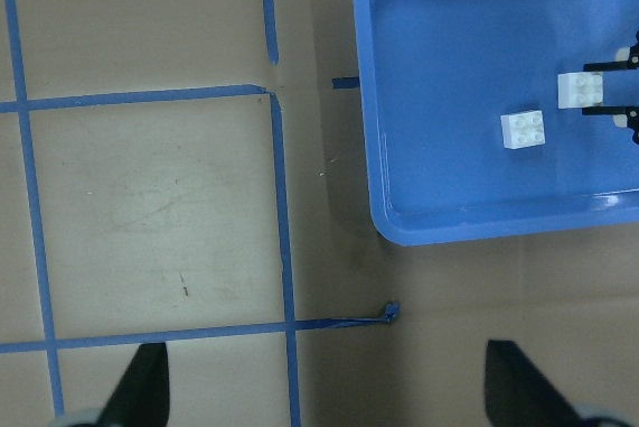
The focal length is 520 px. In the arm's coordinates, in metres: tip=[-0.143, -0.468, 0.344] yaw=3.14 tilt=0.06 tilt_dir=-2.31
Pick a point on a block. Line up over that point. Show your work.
Block: pixel (524, 130)
Going straight down, the gripper lands at: (289, 195)
Error right in the image ≈ 0.223 m
Error up in the image ≈ 0.058 m
Image right, in the arm's axes = (cos(yaw), sin(yaw)) = (cos(3.14), sin(3.14)) = (-1.000, 0.002)
Image up, in the arm's axes = (-sin(yaw), cos(yaw)) = (-0.002, -1.000)
Move = error right · image right + error up · image up = 0.223 · (-1.000, 0.002) + 0.058 · (-0.002, -1.000) = (-0.223, -0.058) m
Target = tip + move = (-0.143, -0.468) + (-0.223, -0.058) = (-0.366, -0.526) m
Distance to move = √((-0.223)² + (-0.058)²) = 0.230 m
Already lined up (within 0.02 m)? 0.230 ≥ 0.02, so no
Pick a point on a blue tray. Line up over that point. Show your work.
Blue tray: pixel (469, 34)
Going straight down, the gripper lands at: (289, 195)
Error right in the image ≈ 0.176 m
Error up in the image ≈ 0.152 m
Image right, in the arm's axes = (cos(yaw), sin(yaw)) = (cos(3.14), sin(3.14)) = (-1.000, 0.002)
Image up, in the arm's axes = (-sin(yaw), cos(yaw)) = (-0.002, -1.000)
Move = error right · image right + error up · image up = 0.176 · (-1.000, 0.002) + 0.152 · (-0.002, -1.000) = (-0.176, -0.152) m
Target = tip + move = (-0.143, -0.468) + (-0.176, -0.152) = (-0.319, -0.620) m
Distance to move = √((-0.176)² + (-0.152)²) = 0.233 m
Already lined up (within 0.02 m)? 0.233 ≥ 0.02, so no
